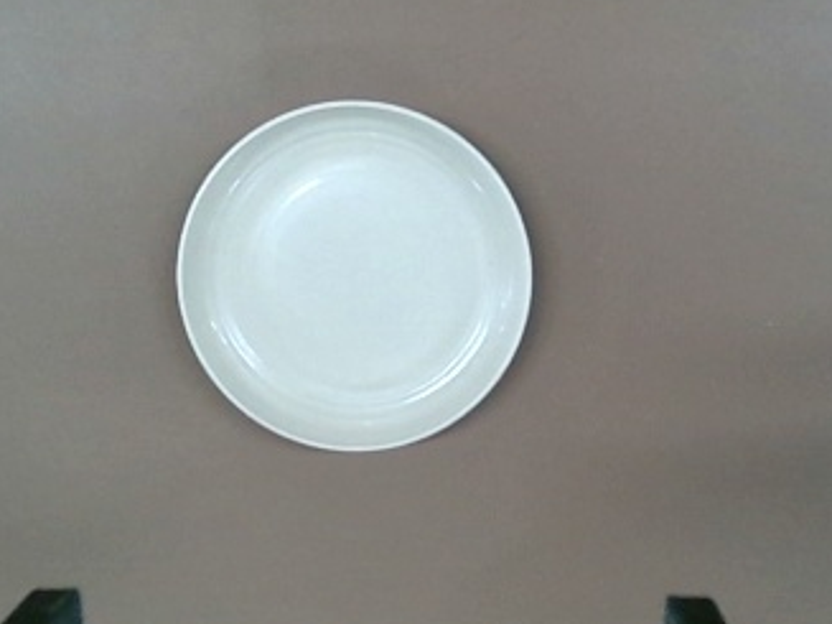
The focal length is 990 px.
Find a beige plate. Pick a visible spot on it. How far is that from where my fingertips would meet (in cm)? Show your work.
Where the fingertips would meet: pixel (381, 617), depth: about 16.4 cm
Beige plate: pixel (352, 276), depth: about 57.1 cm
Forward = object depth - fingertip depth = 57.1 - 16.4 = 40.7 cm
Right of the fingertips: about -4.4 cm
Down from the fingertips: about -5.0 cm
Total distance = sqrt(forward^2 + right^2 + down^2) = sqrt(40.7^2 + (-4.4)^2 + (-5.0)^2) = 41.2 cm
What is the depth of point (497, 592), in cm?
59.7
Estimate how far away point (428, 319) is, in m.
0.574
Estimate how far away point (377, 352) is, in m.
0.576
